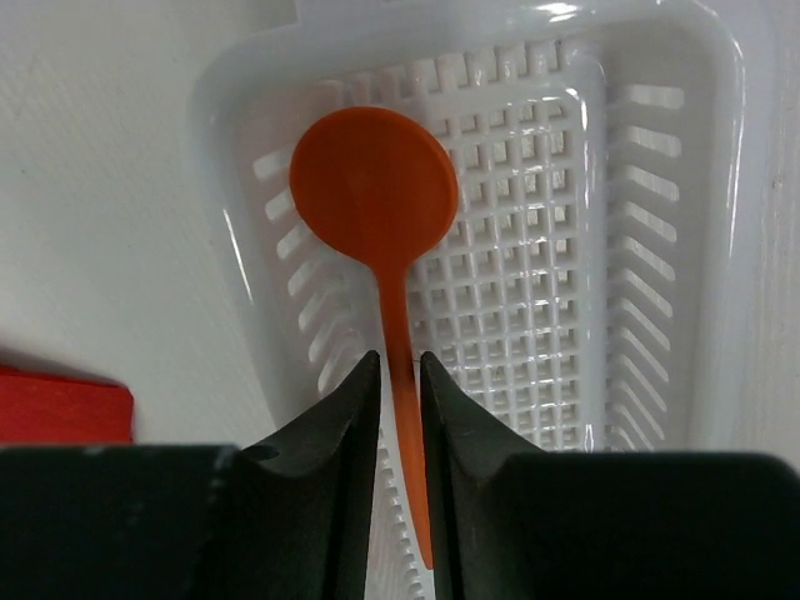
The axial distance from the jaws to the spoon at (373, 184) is 0.7 inches.
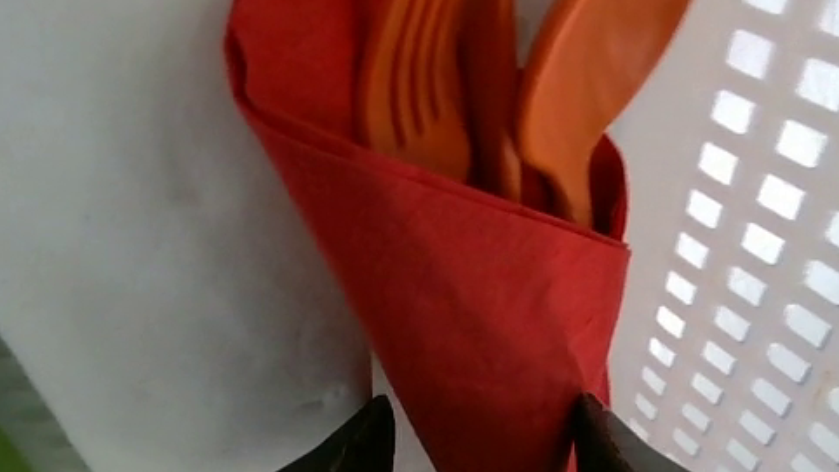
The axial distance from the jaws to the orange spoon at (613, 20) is 0.4 inches.
